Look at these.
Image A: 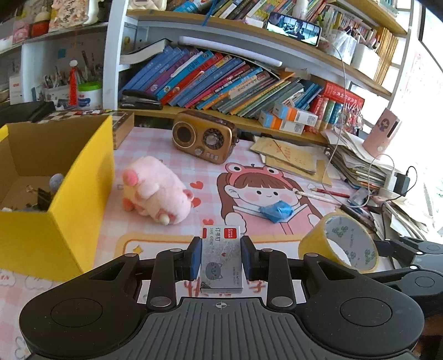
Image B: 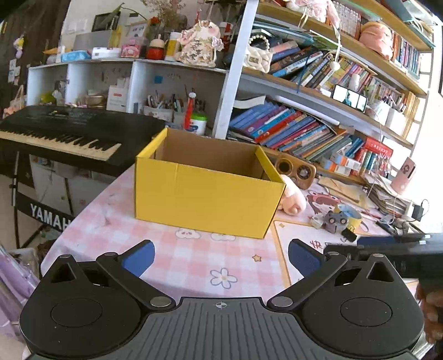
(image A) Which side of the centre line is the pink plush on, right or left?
Left.
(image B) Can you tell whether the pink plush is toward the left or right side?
Right.
